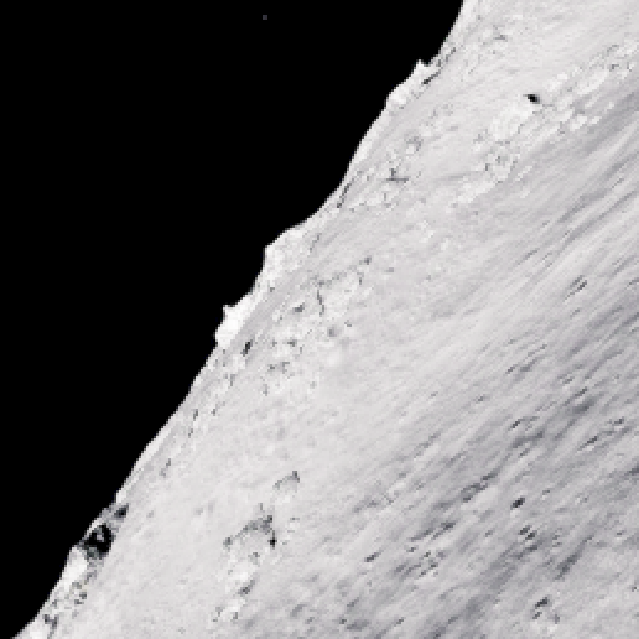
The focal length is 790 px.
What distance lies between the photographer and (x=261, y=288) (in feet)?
195

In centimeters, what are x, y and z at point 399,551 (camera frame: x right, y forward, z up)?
(197, 2017, -510)

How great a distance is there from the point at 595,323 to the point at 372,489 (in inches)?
388

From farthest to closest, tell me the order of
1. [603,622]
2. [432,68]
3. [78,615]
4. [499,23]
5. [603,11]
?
[432,68]
[499,23]
[78,615]
[603,11]
[603,622]

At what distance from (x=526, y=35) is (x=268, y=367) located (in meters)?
24.1

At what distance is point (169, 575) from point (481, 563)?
2343cm

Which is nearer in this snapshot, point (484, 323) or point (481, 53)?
point (484, 323)

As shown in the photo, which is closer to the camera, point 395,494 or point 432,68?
point 395,494

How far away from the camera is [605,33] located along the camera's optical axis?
35990 millimetres

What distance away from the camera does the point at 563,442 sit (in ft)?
51.8

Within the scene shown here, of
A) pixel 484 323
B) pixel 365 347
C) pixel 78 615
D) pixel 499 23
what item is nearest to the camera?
pixel 484 323

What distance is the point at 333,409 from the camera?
32.6 m

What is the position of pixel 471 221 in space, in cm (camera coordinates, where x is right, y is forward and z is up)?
(647, 3288, 428)

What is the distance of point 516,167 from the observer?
3304 centimetres

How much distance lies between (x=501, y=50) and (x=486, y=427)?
3174 centimetres

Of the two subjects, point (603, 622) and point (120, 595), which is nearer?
point (603, 622)

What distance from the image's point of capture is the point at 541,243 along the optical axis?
26416 millimetres

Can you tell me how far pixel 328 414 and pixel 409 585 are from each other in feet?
47.9

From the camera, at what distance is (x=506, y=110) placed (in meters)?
36.4

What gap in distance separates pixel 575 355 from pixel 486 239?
13.4 meters

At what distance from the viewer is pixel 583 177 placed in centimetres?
2715

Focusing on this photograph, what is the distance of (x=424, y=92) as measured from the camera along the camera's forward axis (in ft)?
171

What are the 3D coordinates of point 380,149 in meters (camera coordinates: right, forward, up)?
(4.19, 51.70, 11.56)
